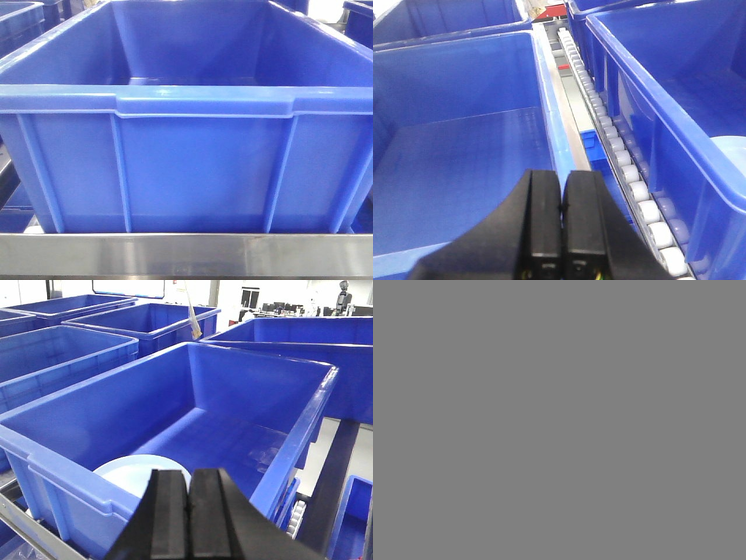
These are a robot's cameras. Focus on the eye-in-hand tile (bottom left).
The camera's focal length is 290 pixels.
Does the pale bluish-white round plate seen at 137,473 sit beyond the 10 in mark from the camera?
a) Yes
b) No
a)
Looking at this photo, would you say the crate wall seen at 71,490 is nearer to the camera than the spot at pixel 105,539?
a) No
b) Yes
b)
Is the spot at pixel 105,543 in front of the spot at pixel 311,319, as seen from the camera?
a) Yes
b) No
a)
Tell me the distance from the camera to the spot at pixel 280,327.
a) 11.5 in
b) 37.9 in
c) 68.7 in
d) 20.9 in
b)
